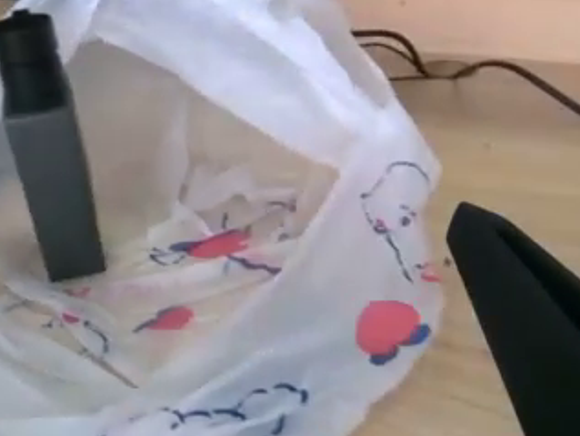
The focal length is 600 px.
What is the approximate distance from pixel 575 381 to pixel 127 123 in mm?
339

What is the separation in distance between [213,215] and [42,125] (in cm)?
12.4

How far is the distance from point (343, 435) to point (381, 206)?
98 mm

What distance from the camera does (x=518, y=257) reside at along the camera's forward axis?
112 millimetres

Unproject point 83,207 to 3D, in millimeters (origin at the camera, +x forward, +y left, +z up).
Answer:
(286, 103, 5)

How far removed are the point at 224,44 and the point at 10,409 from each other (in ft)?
0.643

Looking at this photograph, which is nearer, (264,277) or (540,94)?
(264,277)

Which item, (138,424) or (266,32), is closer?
(138,424)

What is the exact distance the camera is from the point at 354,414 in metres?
0.233

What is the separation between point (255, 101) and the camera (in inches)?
12.00

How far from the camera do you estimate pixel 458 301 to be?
30.6 cm

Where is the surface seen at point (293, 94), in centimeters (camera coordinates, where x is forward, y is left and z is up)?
(29.8, 0.0, 5.9)

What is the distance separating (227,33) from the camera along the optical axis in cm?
29.6

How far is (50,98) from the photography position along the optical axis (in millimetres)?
258

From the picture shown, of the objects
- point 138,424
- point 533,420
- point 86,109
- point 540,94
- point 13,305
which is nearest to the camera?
point 533,420

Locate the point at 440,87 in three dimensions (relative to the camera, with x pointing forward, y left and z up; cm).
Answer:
(52.1, -11.7, 10.5)

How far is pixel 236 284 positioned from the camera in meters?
0.305

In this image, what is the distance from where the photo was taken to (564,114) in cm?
47.5

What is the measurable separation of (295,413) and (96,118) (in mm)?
236

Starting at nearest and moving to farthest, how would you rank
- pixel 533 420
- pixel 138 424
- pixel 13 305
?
1. pixel 533 420
2. pixel 138 424
3. pixel 13 305

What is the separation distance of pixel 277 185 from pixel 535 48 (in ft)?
0.993

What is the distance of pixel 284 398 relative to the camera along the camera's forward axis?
22.0cm
